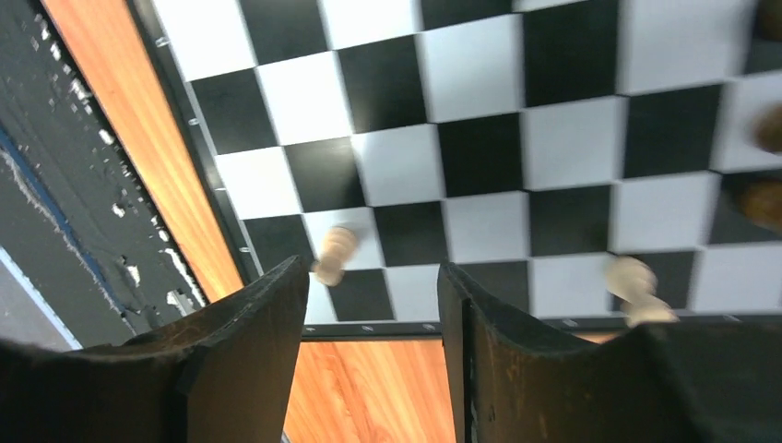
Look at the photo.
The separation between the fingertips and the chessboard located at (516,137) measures 7 cm.
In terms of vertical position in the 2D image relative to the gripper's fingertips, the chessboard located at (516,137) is further up.
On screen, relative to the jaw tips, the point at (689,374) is lower.
